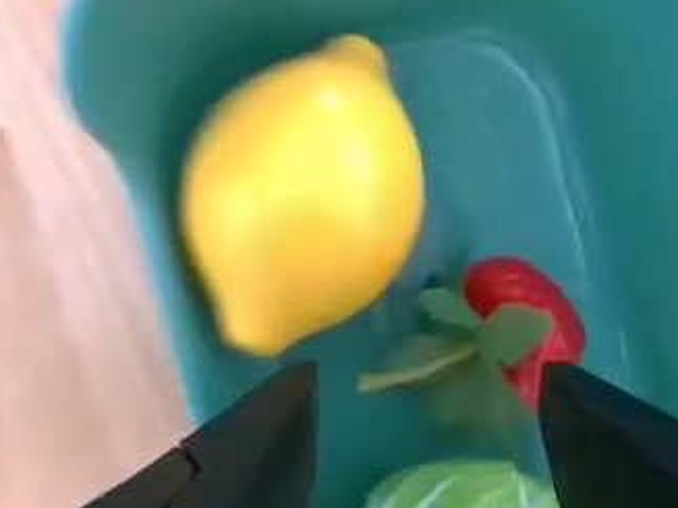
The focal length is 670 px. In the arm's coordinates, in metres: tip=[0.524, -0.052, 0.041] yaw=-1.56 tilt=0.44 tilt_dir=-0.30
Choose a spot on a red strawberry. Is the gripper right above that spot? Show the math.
Red strawberry: at (504, 280)
Going straight down, the gripper lands at: (402, 381)
Error right in the picture ≈ 0.019 m
Error up in the picture ≈ 0.021 m
Picture right, in the arm's axes = (cos(yaw), sin(yaw)) = (cos(-1.56), sin(-1.56)) = (0.011, -1.000)
Picture up, in the arm's axes = (-sin(yaw), cos(yaw)) = (1.000, 0.011)
Move = error right × picture right + error up × picture up = 0.019 × (0.011, -1.000) + 0.021 × (1.000, 0.011) = (0.021, -0.019) m
Goal = tip + move = (0.524, -0.052) + (0.021, -0.019) = (0.545, -0.071) m
Length of the move = √(0.021² + (-0.019)²) = 0.028 m
Lined up (within 0.02 m)? 0.028 ≥ 0.02, so no
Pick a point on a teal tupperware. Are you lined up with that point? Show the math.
Teal tupperware: at (583, 25)
Going straight down, the gripper lands at: (402, 381)
Error right in the picture ≈ 0.035 m
Error up in the picture ≈ 0.072 m
Picture right, in the arm's axes = (cos(yaw), sin(yaw)) = (cos(-1.56), sin(-1.56)) = (0.011, -1.000)
Picture up, in the arm's axes = (-sin(yaw), cos(yaw)) = (1.000, 0.011)
Move = error right × picture right + error up × picture up = 0.035 × (0.011, -1.000) + 0.072 × (1.000, 0.011) = (0.072, -0.034) m
Goal = tip + move = (0.524, -0.052) + (0.072, -0.034) = (0.596, -0.086) m
Length of the move = √(0.072² + (-0.034)²) = 0.080 m
Lined up (within 0.02 m)? 0.080 ≥ 0.02, so no
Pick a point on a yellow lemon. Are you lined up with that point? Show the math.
Yellow lemon: at (301, 200)
Going straight down, the gripper lands at: (402, 381)
Error right in the picture ≈ -0.023 m
Error up in the picture ≈ 0.032 m
Picture right, in the arm's axes = (cos(yaw), sin(yaw)) = (cos(-1.56), sin(-1.56)) = (0.011, -1.000)
Picture up, in the arm's axes = (-sin(yaw), cos(yaw)) = (1.000, 0.011)
Move = error right × picture right + error up × picture up = -0.023 × (0.011, -1.000) + 0.032 × (1.000, 0.011) = (0.032, 0.023) m
Goal = tip + move = (0.524, -0.052) + (0.032, 0.023) = (0.556, -0.029) m
Length of the move = √(0.032² + 0.023²) = 0.039 m
Lined up (within 0.02 m)? 0.039 ≥ 0.02, so no
